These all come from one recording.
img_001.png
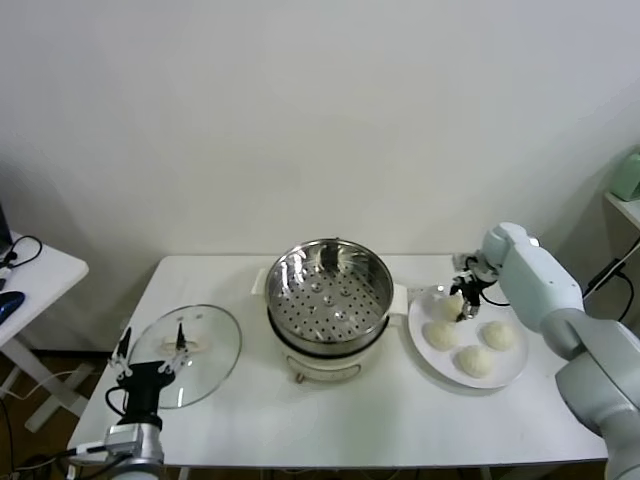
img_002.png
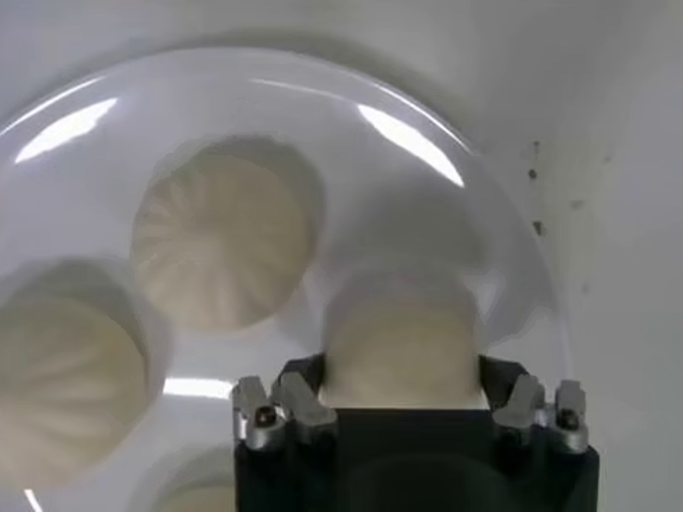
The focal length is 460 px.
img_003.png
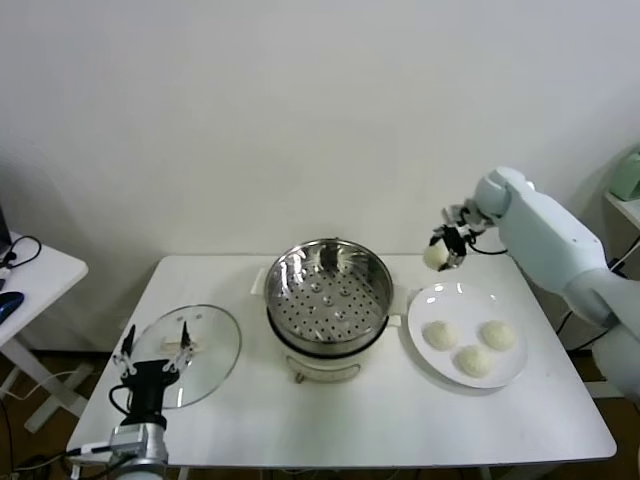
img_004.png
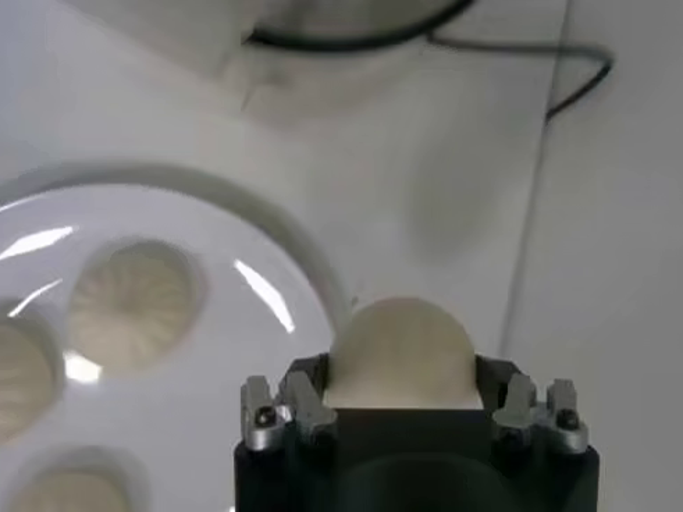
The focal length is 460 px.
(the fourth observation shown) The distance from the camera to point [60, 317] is 34 centimeters.
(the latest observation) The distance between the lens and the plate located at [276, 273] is 36 centimeters.
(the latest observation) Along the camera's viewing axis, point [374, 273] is 39 centimeters out.
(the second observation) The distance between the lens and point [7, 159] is 21 centimeters.
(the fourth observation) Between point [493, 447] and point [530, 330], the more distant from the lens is point [530, 330].
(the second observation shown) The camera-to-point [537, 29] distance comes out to 25 centimeters.
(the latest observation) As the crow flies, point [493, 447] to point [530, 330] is 31 centimeters.
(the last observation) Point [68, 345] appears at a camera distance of 34 centimeters.
